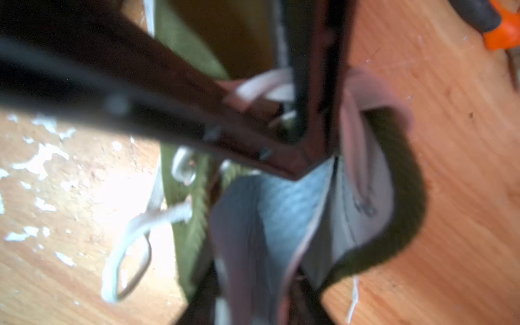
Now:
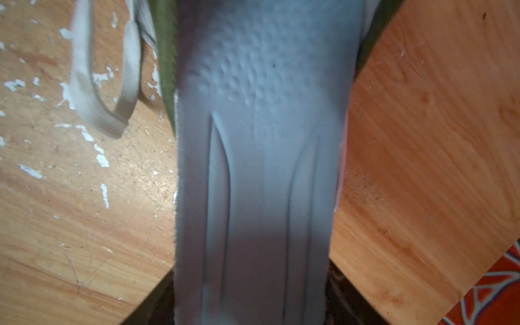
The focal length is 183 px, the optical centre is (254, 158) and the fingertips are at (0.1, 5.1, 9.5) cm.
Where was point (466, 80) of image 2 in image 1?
[467, 168]
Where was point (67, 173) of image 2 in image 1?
[95, 260]
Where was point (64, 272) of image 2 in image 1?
out of view
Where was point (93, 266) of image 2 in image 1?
out of view
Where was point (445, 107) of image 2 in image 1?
[452, 194]
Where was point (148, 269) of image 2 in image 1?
out of view
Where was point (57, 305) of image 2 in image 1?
out of view
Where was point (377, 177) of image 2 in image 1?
[391, 263]
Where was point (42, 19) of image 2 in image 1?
[100, 136]
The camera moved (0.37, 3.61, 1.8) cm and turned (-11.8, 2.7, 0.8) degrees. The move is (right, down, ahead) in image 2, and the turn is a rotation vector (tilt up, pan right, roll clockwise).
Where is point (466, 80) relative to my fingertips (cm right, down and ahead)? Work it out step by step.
Same point in image 1: (467, 168)
Lens distortion: small, but non-square pixels can throw off triangulation
Depth by eye ≈ 16.8 cm
Right of the camera ≈ 19.6 cm
Down from the camera ≈ -6.8 cm
From the fingertips = (right, down, depth) - fingertips = (19.6, -6.8, 16.8) - (0.1, 5.1, 9.5) = (19.5, -11.9, 7.3) cm
Between the fingers? no
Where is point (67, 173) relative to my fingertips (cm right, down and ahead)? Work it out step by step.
Same point in image 1: (95, 260)
Lens distortion: small, but non-square pixels can throw off triangulation
Depth by eye ≈ 13.0 cm
Right of the camera = (x - centre x) · depth / focal length = (67 - 254) · 13.0 / 183 = -13.3 cm
Down from the camera = (y - centre y) · depth / focal length = (173 - 158) · 13.0 / 183 = 1.1 cm
From the fingertips = (right, down, depth) - fingertips = (-13.3, 1.1, 13.0) - (0.1, 5.1, 9.5) = (-13.4, -4.0, 3.5) cm
Between the fingers? no
